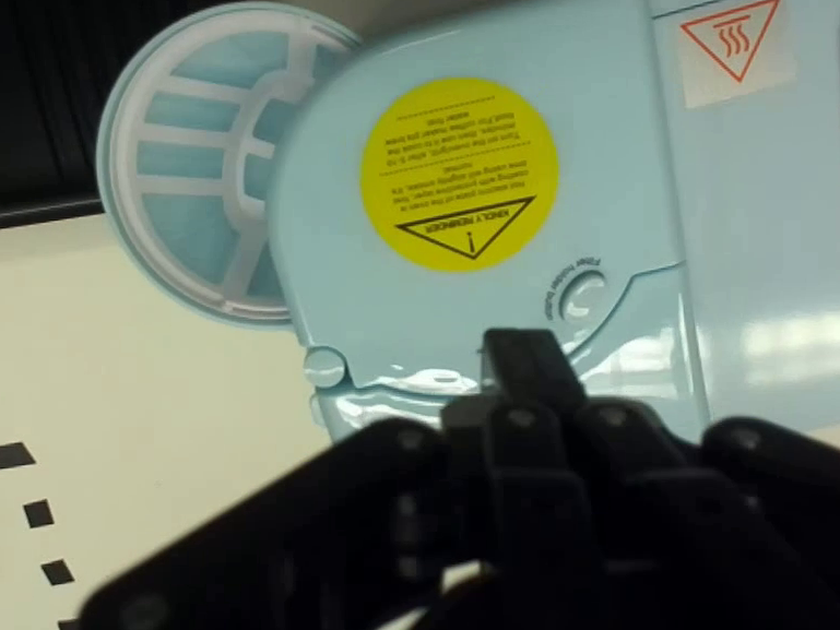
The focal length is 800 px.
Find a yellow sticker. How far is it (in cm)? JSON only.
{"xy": [460, 171], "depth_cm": 26.4}
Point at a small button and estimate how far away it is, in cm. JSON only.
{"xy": [586, 298], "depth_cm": 27.6}
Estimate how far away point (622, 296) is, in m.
0.28
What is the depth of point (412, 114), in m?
0.26
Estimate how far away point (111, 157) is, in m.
0.28
